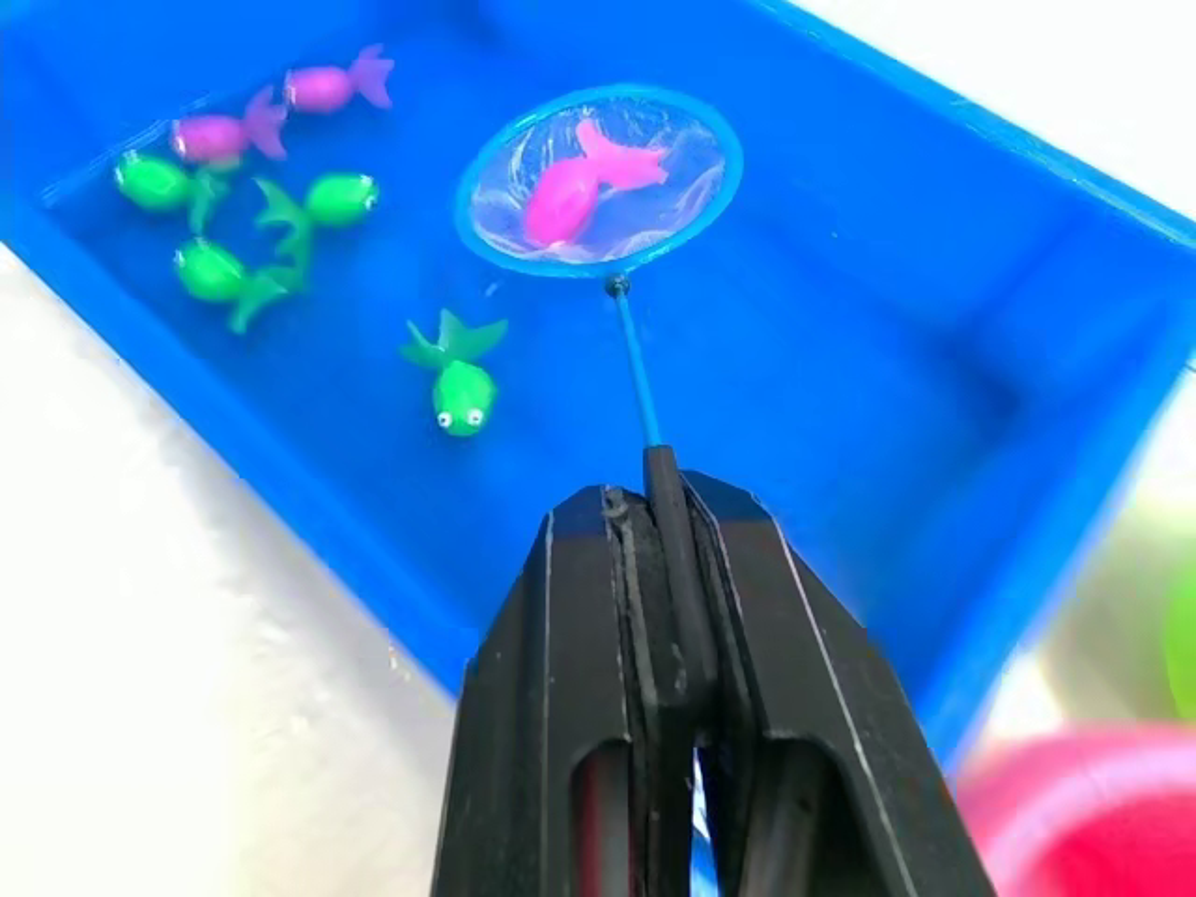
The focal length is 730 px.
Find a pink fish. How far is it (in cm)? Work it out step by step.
Position in the image: (322, 88)
Edge pixels: (285, 85), (388, 75)
Apparent span = √((388 − 285)² + (85 − 75)²) = 103 px
Real span ≈ 3.7 cm
Depth = focal length × real span / apparent span = 730 × 3.7 / 103 = 26.2 cm
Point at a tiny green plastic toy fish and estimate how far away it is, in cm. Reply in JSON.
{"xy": [462, 393], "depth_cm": 20.8}
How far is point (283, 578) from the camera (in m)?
0.223
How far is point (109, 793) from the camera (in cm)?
20.0
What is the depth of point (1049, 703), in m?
0.195
